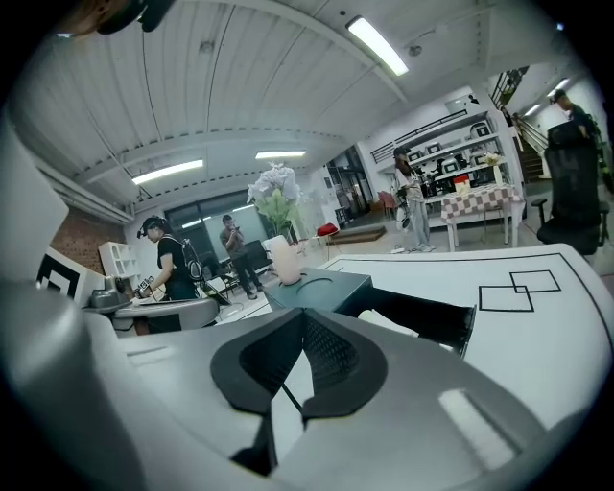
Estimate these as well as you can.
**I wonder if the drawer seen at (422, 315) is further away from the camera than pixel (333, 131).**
No

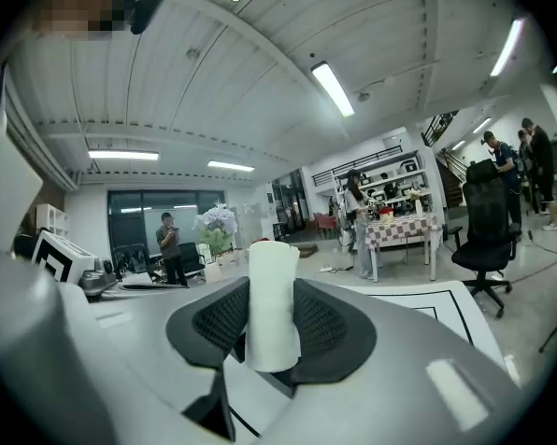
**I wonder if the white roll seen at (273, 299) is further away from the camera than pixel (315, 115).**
No

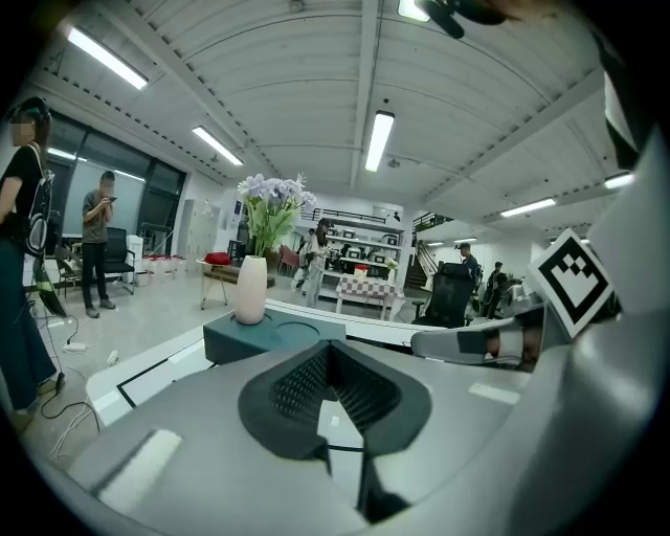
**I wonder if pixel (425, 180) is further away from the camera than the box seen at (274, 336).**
Yes

